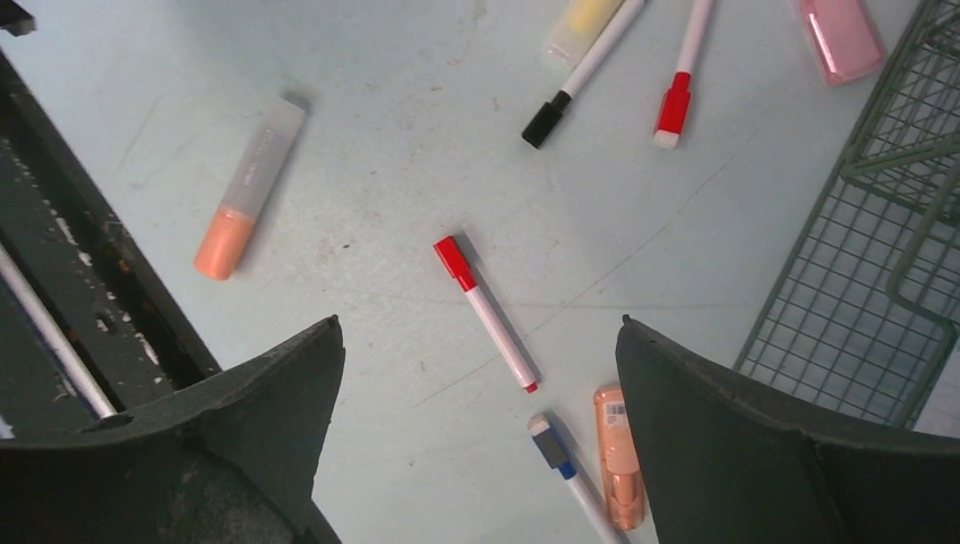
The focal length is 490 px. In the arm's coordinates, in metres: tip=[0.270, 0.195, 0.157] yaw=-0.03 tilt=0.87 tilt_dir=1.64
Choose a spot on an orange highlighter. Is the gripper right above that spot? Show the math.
Orange highlighter: pixel (271, 142)
Spot straight below the gripper: (509, 292)
Offset right in the image ~ -0.144 m
Offset up in the image ~ 0.091 m
Image right, in the arm's axes = (cos(yaw), sin(yaw)) = (cos(-0.03), sin(-0.03)) = (1.000, -0.030)
Image up, in the arm's axes = (-sin(yaw), cos(yaw)) = (0.030, 1.000)
Move = offset right * image right + offset up * image up = -0.144 * (1.000, -0.030) + 0.091 * (0.030, 1.000) = (-0.141, 0.095) m
Target = tip + move = (0.270, 0.195) + (-0.141, 0.095) = (0.129, 0.290) m
Length of the move = sqrt((-0.141)**2 + 0.095**2) = 0.170 m
Lined up (within 0.02 m)? 0.170 >= 0.02, so no
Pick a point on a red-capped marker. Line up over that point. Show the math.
Red-capped marker: pixel (451, 255)
Spot straight below the gripper: (509, 292)
Offset right in the image ~ -0.033 m
Offset up in the image ~ 0.022 m
Image right, in the arm's axes = (cos(yaw), sin(yaw)) = (cos(-0.03), sin(-0.03)) = (1.000, -0.030)
Image up, in the arm's axes = (-sin(yaw), cos(yaw)) = (0.030, 1.000)
Move = offset right * image right + offset up * image up = -0.033 * (1.000, -0.030) + 0.022 * (0.030, 1.000) = (-0.032, 0.023) m
Target = tip + move = (0.270, 0.195) + (-0.032, 0.023) = (0.238, 0.218) m
Length of the move = sqrt((-0.032)**2 + 0.023**2) = 0.039 m
Lined up before moving (within 0.02 m)? 0.039 >= 0.02, so no
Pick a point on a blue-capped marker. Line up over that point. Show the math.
Blue-capped marker: pixel (548, 442)
Spot straight below the gripper: (509, 292)
Offset right in the image ~ 0.024 m
Offset up in the image ~ -0.087 m
Image right, in the arm's axes = (cos(yaw), sin(yaw)) = (cos(-0.03), sin(-0.03)) = (1.000, -0.030)
Image up, in the arm's axes = (-sin(yaw), cos(yaw)) = (0.030, 1.000)
Move = offset right * image right + offset up * image up = 0.024 * (1.000, -0.030) + (-0.087) * (0.030, 1.000) = (0.021, -0.088) m
Target = tip + move = (0.270, 0.195) + (0.021, -0.088) = (0.291, 0.107) m
Length of the move = sqrt(0.021**2 + (-0.088)**2) = 0.090 m
Lined up before moving (within 0.02 m)? 0.090 >= 0.02, so no
